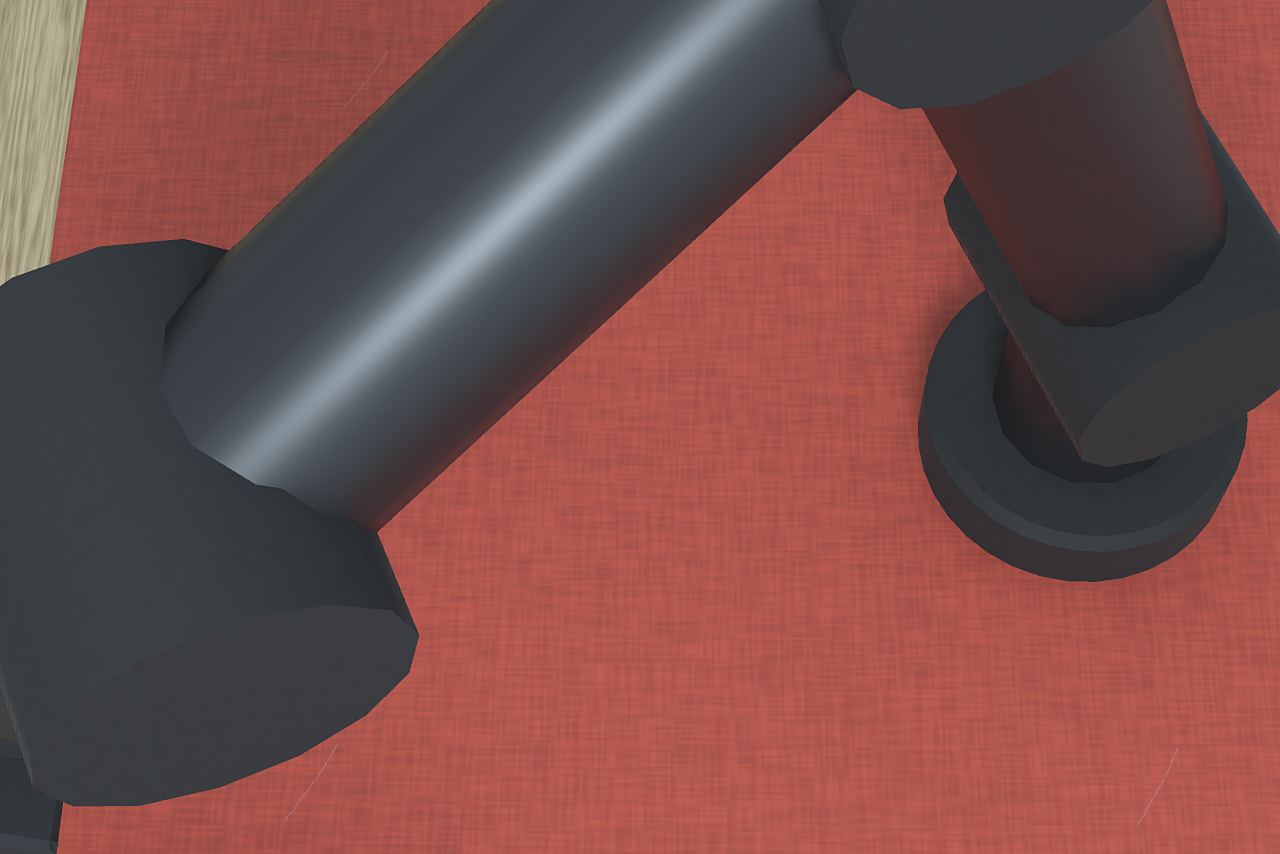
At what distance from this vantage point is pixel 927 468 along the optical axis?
0.82m

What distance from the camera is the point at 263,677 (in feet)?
1.57

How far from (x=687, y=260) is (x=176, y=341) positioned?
0.41 metres

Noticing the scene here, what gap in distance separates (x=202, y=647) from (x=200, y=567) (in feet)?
0.05

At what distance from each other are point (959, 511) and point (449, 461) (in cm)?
34.4

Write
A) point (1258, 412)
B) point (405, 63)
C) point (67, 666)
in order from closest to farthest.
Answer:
point (67, 666), point (1258, 412), point (405, 63)

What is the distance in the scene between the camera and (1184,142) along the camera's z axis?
602 millimetres

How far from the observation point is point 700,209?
0.47 meters

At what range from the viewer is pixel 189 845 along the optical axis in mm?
774

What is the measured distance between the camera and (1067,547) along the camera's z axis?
78.1 centimetres

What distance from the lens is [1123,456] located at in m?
0.72

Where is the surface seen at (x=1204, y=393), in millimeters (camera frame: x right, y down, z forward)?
(171, -10, 705)

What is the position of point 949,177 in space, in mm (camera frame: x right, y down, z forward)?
(118, -95, 882)

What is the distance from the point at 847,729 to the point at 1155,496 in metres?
0.13

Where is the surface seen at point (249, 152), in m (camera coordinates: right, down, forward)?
(-0.150, -0.106, 0.893)

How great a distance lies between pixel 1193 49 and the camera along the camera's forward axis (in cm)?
90.5

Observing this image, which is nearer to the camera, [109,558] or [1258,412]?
[109,558]

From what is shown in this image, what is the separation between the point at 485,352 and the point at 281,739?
10.5cm

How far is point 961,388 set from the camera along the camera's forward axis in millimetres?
804

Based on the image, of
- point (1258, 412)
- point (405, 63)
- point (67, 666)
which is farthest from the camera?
point (405, 63)

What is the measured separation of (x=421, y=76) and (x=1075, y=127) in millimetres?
165

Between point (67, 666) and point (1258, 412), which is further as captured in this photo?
point (1258, 412)
